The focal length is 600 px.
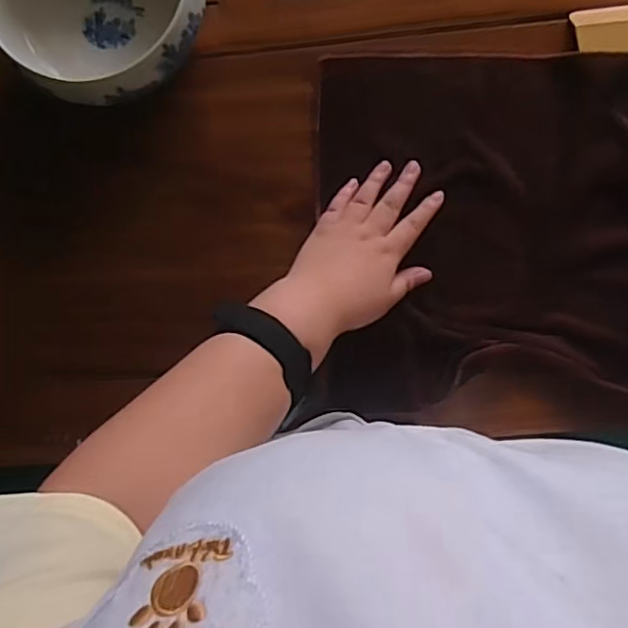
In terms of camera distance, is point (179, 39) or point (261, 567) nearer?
point (261, 567)

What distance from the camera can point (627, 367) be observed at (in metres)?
0.526

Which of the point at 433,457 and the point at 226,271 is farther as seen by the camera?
the point at 226,271

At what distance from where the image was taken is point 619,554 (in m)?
0.192

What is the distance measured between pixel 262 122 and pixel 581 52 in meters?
0.288

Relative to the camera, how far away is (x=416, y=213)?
51.6 cm

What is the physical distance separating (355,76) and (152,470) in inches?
15.21

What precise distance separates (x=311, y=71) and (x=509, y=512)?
1.464ft

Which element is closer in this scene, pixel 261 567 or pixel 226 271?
pixel 261 567

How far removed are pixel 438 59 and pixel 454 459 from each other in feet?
1.381

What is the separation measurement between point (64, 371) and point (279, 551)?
0.439 metres

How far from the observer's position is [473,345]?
512 millimetres

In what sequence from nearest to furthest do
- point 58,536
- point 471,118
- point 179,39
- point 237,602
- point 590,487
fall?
point 237,602 < point 590,487 < point 58,536 < point 179,39 < point 471,118

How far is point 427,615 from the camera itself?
0.163 metres

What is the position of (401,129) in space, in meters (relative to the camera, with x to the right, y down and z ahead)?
(0.080, -0.170, 0.543)

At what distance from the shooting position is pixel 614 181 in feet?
1.704

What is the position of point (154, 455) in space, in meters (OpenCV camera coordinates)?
(-0.089, 0.078, 0.340)

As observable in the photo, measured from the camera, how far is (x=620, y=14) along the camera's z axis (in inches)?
20.53

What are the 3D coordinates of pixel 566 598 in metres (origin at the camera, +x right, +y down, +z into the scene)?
(0.070, 0.078, 0.180)

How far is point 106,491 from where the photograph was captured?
315 mm

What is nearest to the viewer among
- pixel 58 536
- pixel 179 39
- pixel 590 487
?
pixel 590 487

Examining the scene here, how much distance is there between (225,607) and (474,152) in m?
0.460

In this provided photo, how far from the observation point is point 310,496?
0.198 metres
